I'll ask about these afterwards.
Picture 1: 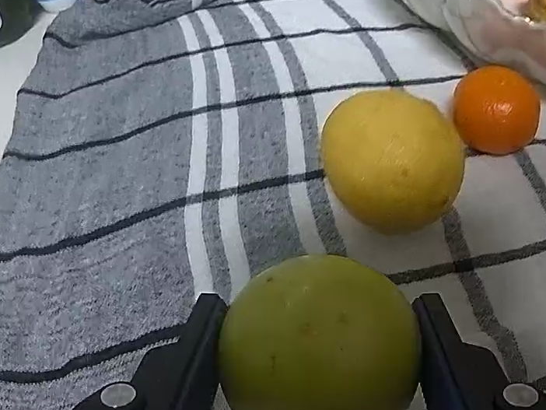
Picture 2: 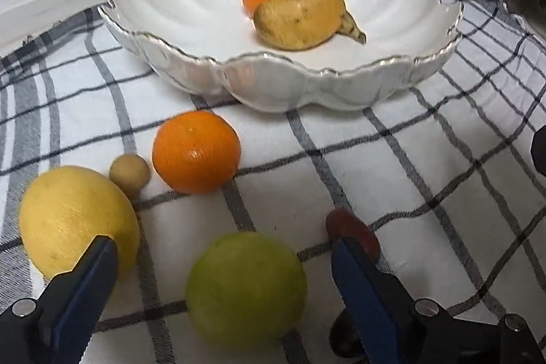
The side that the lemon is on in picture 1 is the right.
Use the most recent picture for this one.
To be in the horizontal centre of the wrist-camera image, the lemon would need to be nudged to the right.
